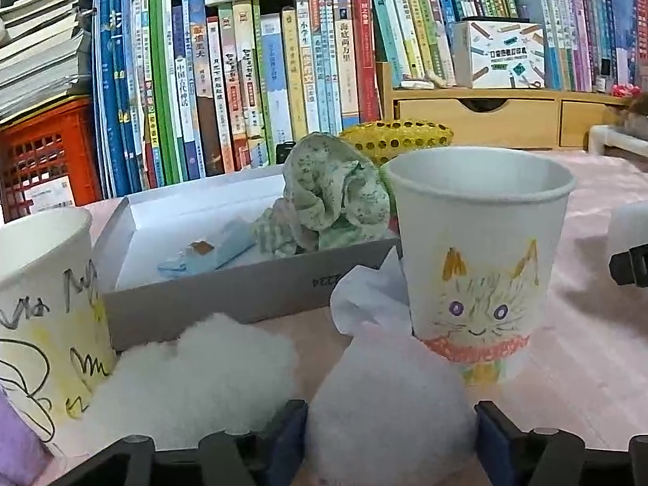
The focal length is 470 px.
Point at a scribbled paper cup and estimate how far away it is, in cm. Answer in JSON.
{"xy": [33, 317], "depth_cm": 12.4}
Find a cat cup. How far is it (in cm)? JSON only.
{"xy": [479, 267], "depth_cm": 16.3}
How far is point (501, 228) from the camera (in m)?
0.153
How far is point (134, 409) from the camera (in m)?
0.134
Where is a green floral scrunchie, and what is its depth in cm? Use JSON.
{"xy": [329, 205], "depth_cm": 26.8}
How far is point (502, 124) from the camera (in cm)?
58.0
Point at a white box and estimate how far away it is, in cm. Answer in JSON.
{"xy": [248, 286], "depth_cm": 23.1}
